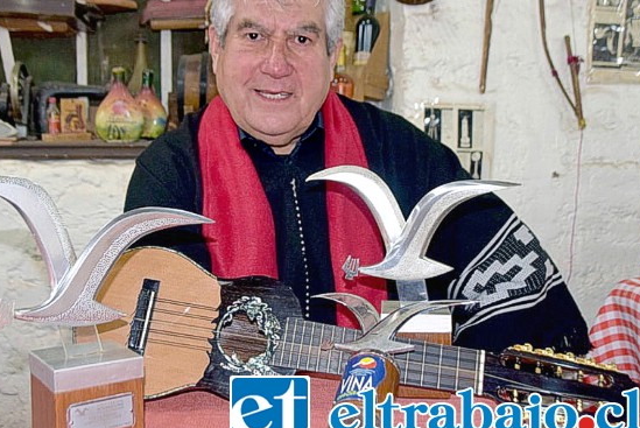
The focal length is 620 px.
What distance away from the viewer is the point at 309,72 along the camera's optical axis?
3.87 feet

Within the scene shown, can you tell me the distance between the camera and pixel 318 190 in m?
1.26

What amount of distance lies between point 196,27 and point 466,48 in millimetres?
896

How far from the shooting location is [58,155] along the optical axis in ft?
5.99

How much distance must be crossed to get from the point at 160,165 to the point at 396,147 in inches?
19.5

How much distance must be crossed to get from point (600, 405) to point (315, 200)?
63 centimetres

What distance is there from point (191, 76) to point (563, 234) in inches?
50.0

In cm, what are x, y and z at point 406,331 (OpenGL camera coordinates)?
(12, -17, -89)

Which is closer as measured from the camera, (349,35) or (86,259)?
(86,259)

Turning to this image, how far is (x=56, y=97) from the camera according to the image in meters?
1.97

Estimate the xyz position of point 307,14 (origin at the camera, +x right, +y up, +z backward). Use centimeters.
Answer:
(-2, 37, -112)

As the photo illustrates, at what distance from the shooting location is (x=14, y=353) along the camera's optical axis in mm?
1807

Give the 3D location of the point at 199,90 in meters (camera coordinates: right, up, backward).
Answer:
(-0.38, 0.39, -1.92)

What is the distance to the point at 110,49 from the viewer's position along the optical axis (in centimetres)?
219

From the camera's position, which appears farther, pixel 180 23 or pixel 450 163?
pixel 180 23

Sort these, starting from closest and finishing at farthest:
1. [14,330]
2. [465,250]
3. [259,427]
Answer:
[259,427] → [465,250] → [14,330]

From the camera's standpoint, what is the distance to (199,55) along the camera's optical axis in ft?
6.53

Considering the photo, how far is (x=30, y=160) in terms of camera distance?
1.82 meters

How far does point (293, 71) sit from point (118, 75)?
0.95 meters

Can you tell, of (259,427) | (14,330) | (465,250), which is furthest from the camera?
(14,330)

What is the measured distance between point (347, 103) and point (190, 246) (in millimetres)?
513

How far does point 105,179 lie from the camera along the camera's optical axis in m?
1.78
